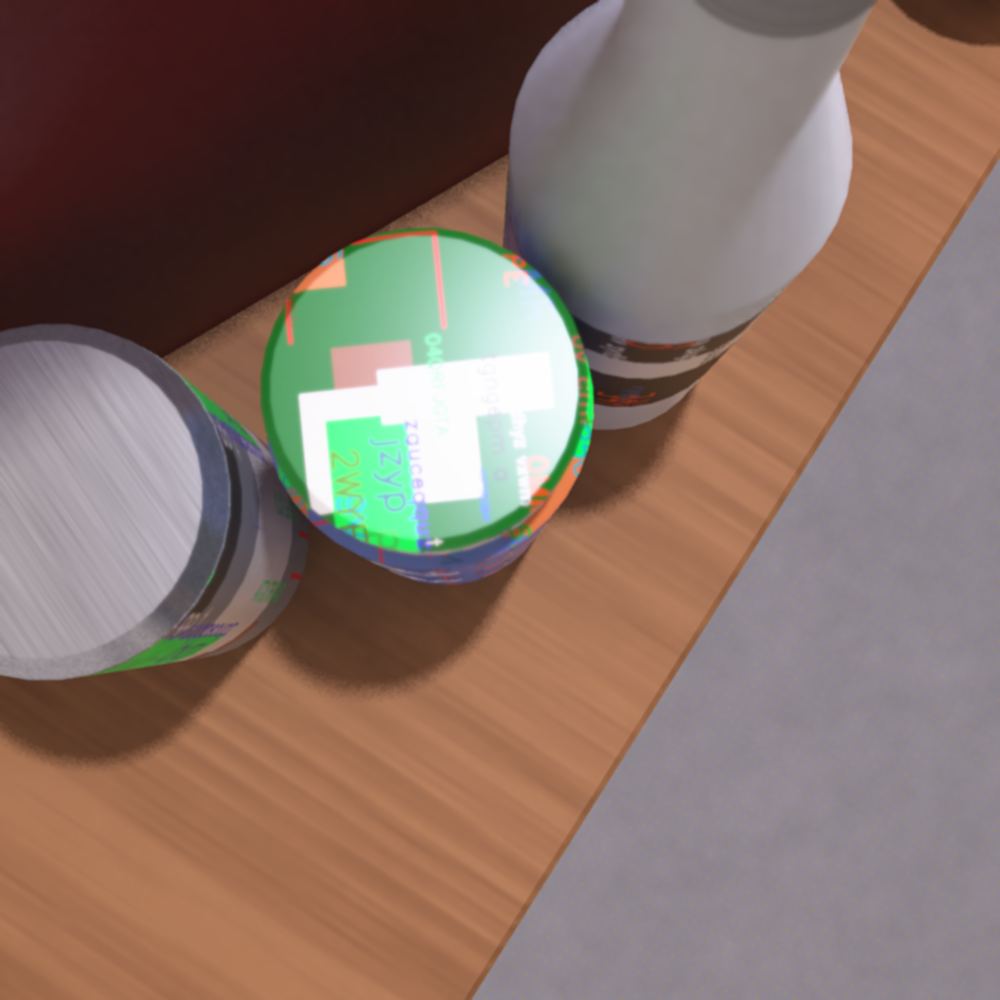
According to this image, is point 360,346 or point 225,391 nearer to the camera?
point 360,346

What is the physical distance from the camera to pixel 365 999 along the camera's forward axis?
1.139 feet

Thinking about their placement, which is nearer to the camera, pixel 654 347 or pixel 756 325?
pixel 654 347

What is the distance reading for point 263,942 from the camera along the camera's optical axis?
34.8 cm

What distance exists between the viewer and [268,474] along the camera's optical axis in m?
0.297

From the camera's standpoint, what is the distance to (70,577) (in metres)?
0.235

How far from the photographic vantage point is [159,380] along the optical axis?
0.784 feet

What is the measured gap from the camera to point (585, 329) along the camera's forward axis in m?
0.252

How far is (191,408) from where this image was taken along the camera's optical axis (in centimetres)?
24.0

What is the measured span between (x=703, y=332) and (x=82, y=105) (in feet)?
0.378

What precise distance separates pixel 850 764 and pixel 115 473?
1.030 metres

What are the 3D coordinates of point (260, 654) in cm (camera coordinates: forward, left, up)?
(35.5, 6.5, -4.2)

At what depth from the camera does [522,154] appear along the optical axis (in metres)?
0.221

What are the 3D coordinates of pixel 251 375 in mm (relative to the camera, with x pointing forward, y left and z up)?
(361, 69, 35)

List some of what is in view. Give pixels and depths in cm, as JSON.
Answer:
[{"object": "jar", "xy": [427, 402], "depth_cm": 21.7}]

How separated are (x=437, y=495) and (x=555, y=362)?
0.030 metres

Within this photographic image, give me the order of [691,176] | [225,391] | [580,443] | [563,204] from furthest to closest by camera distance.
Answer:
1. [225,391]
2. [580,443]
3. [563,204]
4. [691,176]
